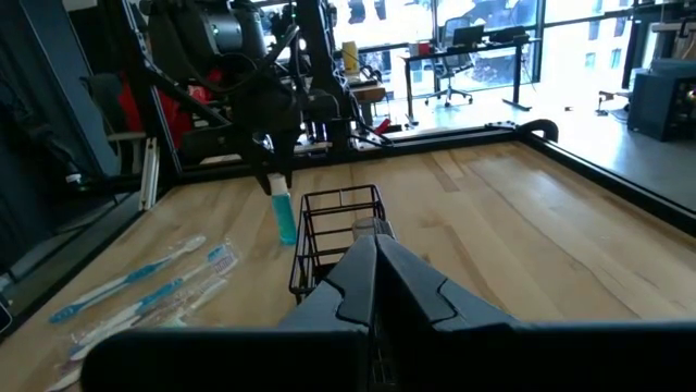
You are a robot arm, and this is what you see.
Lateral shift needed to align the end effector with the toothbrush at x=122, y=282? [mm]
281 to the left

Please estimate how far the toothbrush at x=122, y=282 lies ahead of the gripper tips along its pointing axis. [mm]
263

